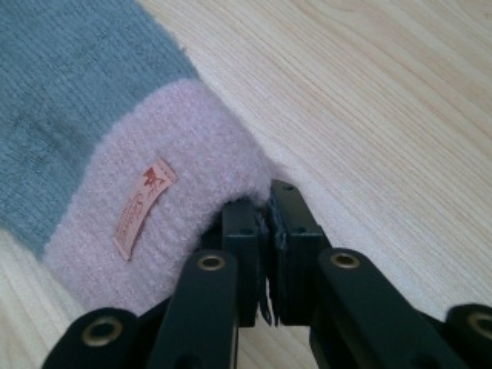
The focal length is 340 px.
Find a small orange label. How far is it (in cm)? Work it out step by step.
Pixel: (143, 206)
Opposite edges: (118, 248), (166, 163)
Span in the image = √((166 - 118)² + (248 - 163)²) = 98 px
Physical span ≈ 2.8 cm
Distance from the camera = focal length × physical span / span in the image = 340 × 2.8 / 98 = 9.7 cm
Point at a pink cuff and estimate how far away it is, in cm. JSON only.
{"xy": [165, 177], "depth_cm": 9.8}
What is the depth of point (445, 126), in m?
0.172
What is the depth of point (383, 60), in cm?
18.6
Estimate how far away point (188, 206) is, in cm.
9.2
